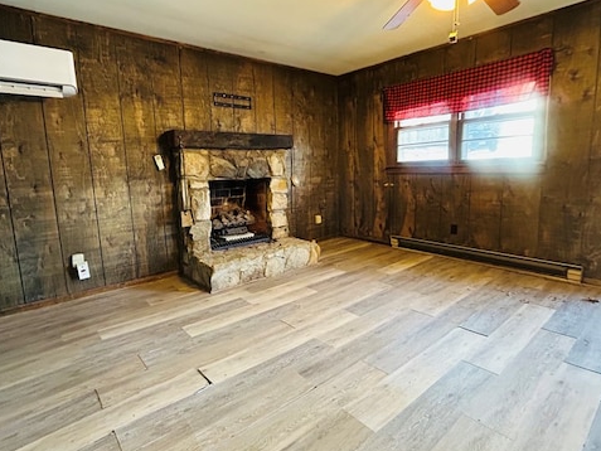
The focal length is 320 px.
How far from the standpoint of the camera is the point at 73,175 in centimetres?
261

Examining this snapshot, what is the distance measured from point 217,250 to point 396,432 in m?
2.42

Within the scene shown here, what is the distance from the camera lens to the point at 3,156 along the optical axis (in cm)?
229

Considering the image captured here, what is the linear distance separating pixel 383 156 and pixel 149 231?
3.09 metres

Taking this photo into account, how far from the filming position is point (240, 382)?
1.71 meters

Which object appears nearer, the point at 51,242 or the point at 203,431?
the point at 203,431

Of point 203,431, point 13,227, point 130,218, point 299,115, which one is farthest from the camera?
point 299,115

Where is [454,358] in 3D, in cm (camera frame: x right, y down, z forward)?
(87, 76, 198)

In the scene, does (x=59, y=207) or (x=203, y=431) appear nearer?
(x=203, y=431)

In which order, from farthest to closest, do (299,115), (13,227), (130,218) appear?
(299,115) → (130,218) → (13,227)

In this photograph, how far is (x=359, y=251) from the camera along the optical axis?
13.9 ft

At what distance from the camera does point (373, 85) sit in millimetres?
4339

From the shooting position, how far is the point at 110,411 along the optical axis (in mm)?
1483

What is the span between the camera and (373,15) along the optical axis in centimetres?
282

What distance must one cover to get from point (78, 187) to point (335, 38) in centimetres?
288

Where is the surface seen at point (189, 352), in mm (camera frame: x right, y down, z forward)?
(-707, 790, 1962)

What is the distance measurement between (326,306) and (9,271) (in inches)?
102

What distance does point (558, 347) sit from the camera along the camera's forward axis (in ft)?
6.97

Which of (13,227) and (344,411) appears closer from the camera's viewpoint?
(344,411)

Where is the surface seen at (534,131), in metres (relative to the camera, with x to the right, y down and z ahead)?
(2.18, -0.90, 3.25)

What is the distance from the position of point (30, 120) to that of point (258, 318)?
2.46 m

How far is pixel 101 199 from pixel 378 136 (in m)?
3.44

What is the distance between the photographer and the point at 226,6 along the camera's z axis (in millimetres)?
2470
